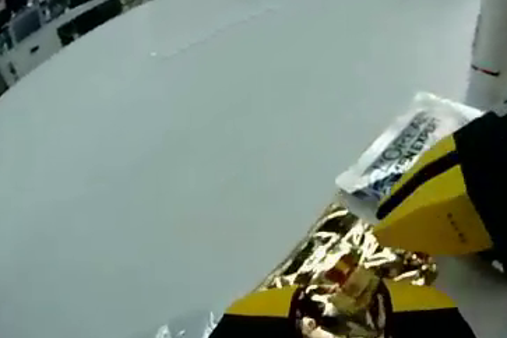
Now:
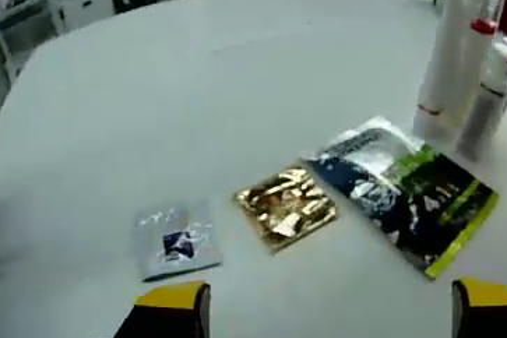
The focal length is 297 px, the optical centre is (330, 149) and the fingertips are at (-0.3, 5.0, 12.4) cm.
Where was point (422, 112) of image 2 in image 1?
[479, 74]
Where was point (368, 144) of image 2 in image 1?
[427, 139]
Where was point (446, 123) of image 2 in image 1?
[505, 84]
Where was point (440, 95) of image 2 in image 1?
[502, 50]
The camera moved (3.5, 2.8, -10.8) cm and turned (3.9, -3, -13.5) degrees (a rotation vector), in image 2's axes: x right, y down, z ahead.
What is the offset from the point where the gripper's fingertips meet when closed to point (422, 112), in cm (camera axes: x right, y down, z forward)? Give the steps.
Same point in image 1: (479, 74)
Lens distortion: too large to triangulate
Depth ≈ 30.6 cm
Right of the camera ≈ 9.9 cm
Down from the camera ≈ -3.9 cm
Offset = (right, down, depth) − fingertips = (9.9, -3.9, 30.6) − (-0.3, 5.0, 12.4) = (10.2, -8.9, 18.2) cm
Would closing now pinch that exact spot? no
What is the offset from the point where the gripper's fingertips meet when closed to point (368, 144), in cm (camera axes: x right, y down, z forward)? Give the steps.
Same point in image 1: (427, 139)
Lens distortion: small
Corrected for the turn = (427, 139) rotated by (-3.9, 3, 13.5) degrees = (442, 184)
Shift in x = 442 − 368 = 74 px
Pixels from centre = 442 − 330 = 112 px
Depth = (focal length × move right − pixels from centre × move ahead) ÷ shift = (297 × 3.5 − 112 × (-10.8)) ÷ 74 = (1039.5 − (-1209.6)) ÷ 74 = 2249.1 ÷ 74 = 30.4 cm
Right of the camera = (x − centre x) × depth ÷ focal length = (368 − 330) × 30.4 ÷ 297 = 3.9 cm
Down from the camera = (y − centre y) × depth ÷ focal length = (144 − 149) × 30.4 ÷ 297 = -0.5 cm
Offset = (right, down, depth) − fingertips = (3.9, -0.5, 30.4) − (-0.3, 5.0, 12.4) = (4.2, -5.5, 18.0) cm
Would closing now pinch that exact spot? no
